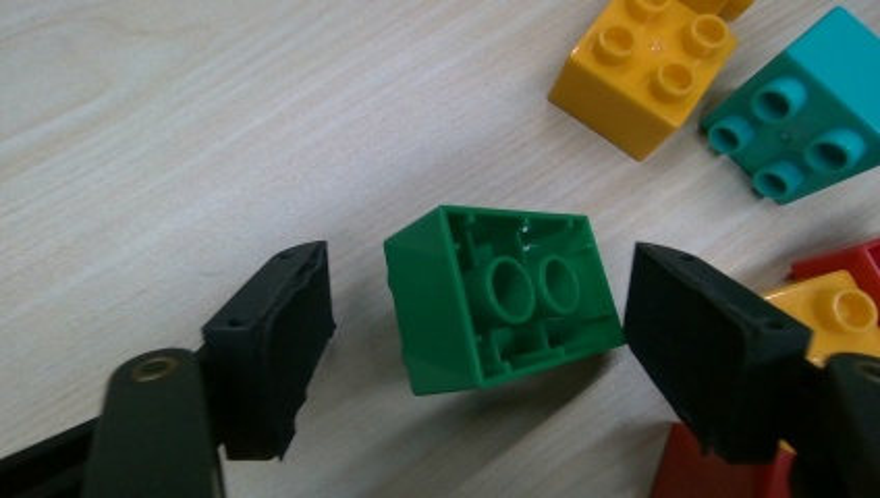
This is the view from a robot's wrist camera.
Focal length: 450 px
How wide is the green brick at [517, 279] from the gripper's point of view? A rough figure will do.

Probably around 3 cm.

